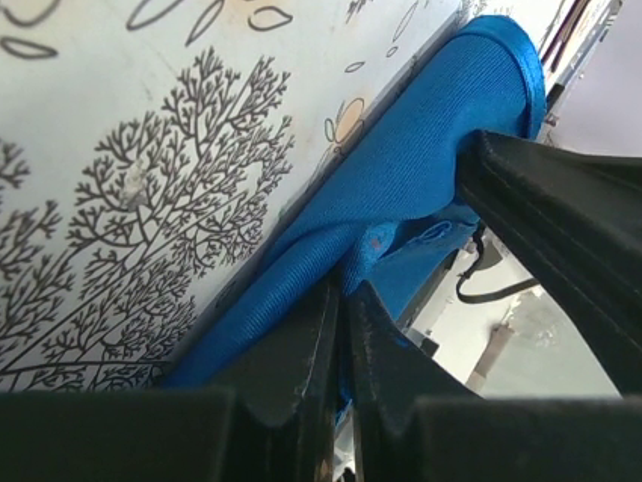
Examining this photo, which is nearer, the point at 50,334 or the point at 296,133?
the point at 50,334

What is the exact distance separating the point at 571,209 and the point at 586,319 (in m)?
0.024

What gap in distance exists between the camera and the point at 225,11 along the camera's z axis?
0.065 meters

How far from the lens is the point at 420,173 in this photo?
0.130 m

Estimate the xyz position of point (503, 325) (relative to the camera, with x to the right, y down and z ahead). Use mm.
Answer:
(839, 386, 2693)

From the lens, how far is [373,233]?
0.129 m

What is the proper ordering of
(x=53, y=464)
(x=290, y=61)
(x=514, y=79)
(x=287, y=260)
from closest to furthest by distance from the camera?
(x=53, y=464)
(x=290, y=61)
(x=287, y=260)
(x=514, y=79)

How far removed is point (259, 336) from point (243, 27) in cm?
5.9

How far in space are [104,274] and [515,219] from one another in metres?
0.092

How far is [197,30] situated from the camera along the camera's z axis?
0.062 meters

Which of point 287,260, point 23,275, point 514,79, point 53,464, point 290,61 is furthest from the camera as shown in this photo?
point 514,79

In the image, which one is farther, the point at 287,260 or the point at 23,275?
the point at 287,260

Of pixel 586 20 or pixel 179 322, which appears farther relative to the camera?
pixel 586 20

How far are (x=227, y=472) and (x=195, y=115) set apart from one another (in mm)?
47

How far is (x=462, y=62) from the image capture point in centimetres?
13.8

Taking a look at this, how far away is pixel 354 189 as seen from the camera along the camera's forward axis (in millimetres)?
121

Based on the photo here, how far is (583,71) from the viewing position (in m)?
0.723

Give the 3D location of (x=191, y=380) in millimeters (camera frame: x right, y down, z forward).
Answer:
(-22, 24, 105)

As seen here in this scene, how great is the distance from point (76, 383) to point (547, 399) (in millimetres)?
67

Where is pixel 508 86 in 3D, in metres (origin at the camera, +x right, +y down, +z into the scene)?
(0.047, -0.039, 0.146)

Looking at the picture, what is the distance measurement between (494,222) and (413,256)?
0.031m

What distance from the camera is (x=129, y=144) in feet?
0.208

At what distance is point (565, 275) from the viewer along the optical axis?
0.123 meters
